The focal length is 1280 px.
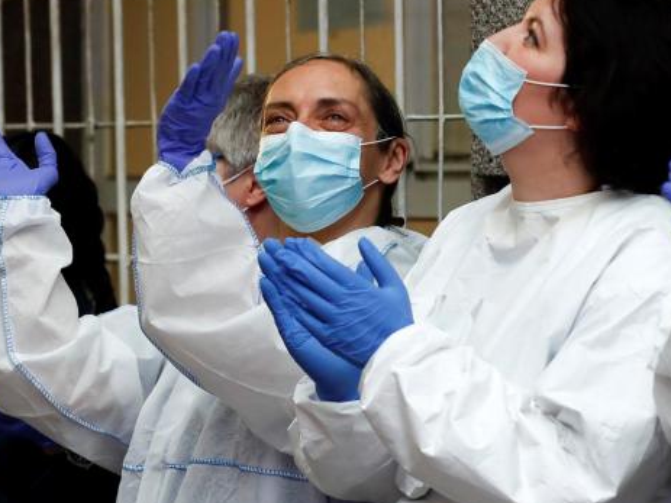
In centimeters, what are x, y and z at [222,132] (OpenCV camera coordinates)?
(-30, -31, 339)

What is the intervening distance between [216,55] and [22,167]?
2.01 ft

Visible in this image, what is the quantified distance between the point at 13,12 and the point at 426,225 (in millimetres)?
1866

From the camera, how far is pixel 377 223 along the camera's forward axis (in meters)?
3.23

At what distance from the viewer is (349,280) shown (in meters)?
2.24

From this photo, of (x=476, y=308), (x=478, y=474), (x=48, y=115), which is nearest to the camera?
(x=478, y=474)

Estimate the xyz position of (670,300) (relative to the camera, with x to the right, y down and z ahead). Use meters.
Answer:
(0.57, 0.08, 2.17)

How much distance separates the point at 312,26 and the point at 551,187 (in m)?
1.84

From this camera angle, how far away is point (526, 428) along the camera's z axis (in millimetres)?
2091

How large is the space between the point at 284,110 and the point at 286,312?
32.9 inches

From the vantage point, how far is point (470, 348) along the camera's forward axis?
2164 mm

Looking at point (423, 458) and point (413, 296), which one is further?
point (413, 296)

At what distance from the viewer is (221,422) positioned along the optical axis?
2.96 m

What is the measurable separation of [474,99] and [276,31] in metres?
1.81

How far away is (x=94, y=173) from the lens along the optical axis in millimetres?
4731

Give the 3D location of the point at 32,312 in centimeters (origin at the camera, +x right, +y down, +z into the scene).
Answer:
(-70, 14, 301)

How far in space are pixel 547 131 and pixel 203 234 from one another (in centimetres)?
79

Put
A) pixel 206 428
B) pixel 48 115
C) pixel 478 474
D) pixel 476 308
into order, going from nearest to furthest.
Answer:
pixel 478 474 < pixel 476 308 < pixel 206 428 < pixel 48 115

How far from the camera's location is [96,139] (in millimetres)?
4636

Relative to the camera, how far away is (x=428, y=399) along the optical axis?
207 cm

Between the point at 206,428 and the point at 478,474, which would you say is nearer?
the point at 478,474

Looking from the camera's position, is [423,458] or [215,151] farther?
[215,151]

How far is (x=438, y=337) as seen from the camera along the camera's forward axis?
2154 mm
